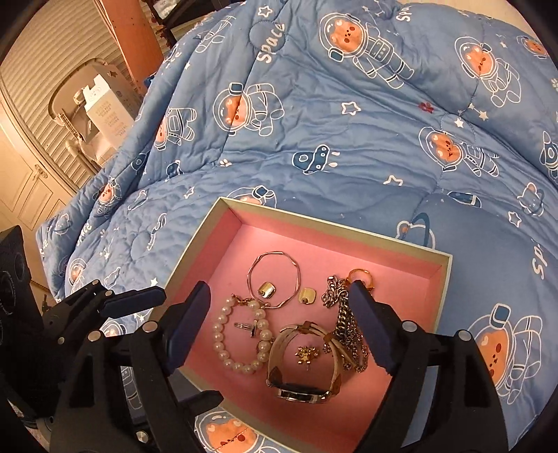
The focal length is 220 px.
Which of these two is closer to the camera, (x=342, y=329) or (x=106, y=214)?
(x=342, y=329)

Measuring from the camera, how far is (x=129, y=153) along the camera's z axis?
0.335m

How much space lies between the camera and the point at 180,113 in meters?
0.279

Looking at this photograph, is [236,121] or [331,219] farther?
[236,121]

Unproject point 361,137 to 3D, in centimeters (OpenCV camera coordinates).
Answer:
(10.4, -10.9, 23.8)

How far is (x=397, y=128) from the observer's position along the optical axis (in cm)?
22.0

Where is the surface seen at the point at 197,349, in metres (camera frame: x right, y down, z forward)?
(-0.078, 0.120, 0.170)

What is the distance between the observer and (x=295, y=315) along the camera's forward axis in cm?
16.4

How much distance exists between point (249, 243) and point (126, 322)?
204 mm

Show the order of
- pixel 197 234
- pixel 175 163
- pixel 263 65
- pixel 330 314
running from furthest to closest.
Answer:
pixel 175 163 → pixel 263 65 → pixel 197 234 → pixel 330 314

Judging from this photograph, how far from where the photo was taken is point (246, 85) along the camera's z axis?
25.5cm

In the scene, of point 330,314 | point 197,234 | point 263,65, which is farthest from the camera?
point 263,65

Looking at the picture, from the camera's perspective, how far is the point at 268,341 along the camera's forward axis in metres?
0.155

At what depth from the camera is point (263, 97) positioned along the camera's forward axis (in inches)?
10.31

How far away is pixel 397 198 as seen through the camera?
0.184 metres

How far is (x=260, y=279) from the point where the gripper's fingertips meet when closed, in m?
0.067

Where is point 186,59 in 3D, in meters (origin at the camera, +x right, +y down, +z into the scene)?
(-0.177, -0.318, 0.291)

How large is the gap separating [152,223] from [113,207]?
0.586 ft

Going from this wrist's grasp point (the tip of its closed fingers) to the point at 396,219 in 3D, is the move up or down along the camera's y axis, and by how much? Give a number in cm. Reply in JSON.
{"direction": "up", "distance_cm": 4.2}

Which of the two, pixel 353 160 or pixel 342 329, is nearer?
pixel 342 329

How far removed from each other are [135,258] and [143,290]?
170 millimetres

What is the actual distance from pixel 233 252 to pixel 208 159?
185 mm

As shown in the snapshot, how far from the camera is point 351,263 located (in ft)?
0.557

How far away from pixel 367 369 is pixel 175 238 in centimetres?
25.7

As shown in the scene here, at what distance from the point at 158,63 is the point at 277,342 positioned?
110.0 centimetres

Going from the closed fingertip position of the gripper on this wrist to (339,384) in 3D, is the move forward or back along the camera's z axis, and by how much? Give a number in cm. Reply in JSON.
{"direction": "back", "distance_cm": 2.3}

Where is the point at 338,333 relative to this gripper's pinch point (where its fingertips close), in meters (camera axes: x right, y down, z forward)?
(0.043, 0.044, 0.010)
